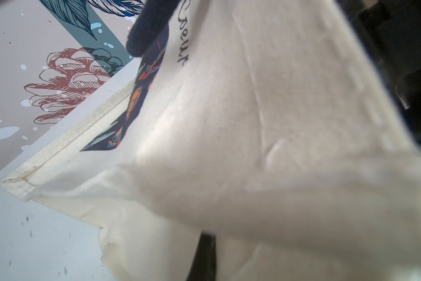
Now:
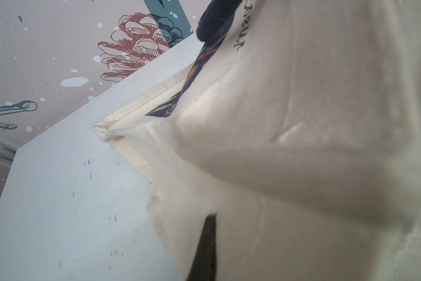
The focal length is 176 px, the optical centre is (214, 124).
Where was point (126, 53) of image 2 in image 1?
[62, 91]
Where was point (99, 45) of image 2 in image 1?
[26, 88]
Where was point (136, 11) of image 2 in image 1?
[66, 47]
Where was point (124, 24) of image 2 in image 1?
[53, 62]
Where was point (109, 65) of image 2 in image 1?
[43, 107]
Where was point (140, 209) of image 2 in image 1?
[93, 250]
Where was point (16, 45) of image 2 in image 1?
out of view
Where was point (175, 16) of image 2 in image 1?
[111, 46]
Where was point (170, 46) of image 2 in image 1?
[111, 75]
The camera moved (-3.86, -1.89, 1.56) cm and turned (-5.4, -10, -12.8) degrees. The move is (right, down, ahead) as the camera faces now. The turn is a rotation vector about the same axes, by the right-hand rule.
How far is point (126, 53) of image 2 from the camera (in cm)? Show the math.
Match in image 1: (62, 91)
Lens distortion: small
With the camera's turn undone = (62, 91) rotated by (5.4, 10, 12.8) degrees = (117, 52)
Parallax in x = 117 − 126 = -9 px, too small to triangulate
Depth by eye ≈ 51.8 cm
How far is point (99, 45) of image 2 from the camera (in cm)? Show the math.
Match in image 1: (26, 88)
Lens distortion: small, but non-square pixels can throw off triangulation
Depth by eye ≈ 47.9 cm
